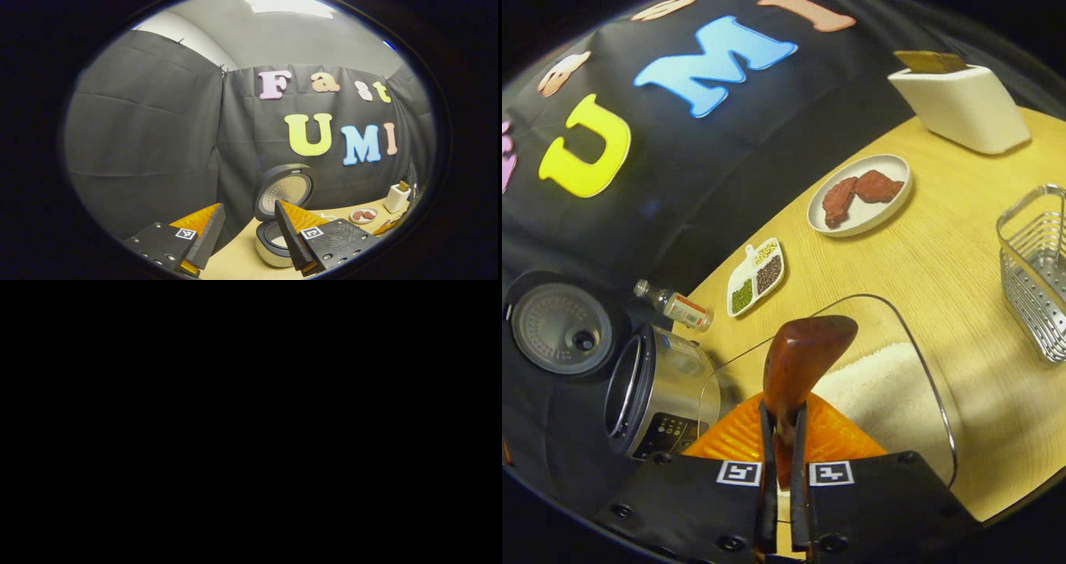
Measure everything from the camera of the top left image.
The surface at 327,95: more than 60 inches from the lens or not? no
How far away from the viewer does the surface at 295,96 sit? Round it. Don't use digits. thirty-seven inches
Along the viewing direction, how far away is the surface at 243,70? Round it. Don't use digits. forty-six inches
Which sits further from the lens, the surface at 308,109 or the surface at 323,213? the surface at 308,109
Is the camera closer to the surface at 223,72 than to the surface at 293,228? no
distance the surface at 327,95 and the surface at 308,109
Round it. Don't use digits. ten inches
